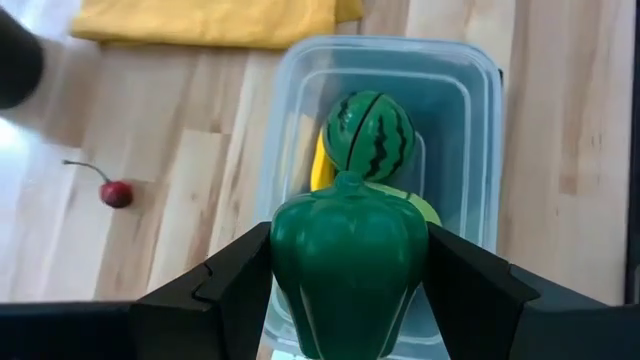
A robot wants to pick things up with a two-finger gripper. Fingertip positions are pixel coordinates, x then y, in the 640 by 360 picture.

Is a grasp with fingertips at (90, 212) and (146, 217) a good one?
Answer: No

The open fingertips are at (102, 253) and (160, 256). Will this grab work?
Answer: No

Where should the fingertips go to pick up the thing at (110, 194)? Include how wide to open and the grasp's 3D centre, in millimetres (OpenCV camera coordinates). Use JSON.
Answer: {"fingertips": [[114, 221], [126, 170]], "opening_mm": 44, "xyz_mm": [-169, 11, 270]}

